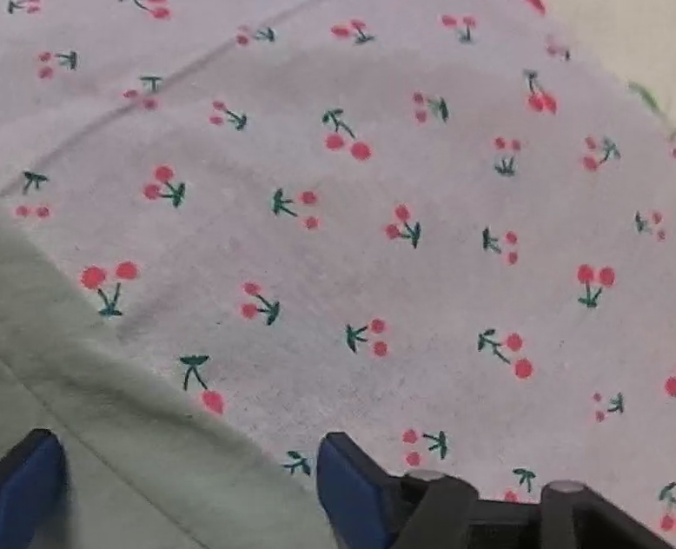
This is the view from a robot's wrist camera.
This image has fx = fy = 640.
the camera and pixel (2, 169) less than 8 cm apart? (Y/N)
N.
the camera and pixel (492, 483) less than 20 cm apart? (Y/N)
Y.
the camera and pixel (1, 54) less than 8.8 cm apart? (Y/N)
N.
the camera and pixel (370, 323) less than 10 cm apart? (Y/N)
N.
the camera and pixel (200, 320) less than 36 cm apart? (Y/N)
Y.
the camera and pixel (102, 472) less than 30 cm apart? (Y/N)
Y.
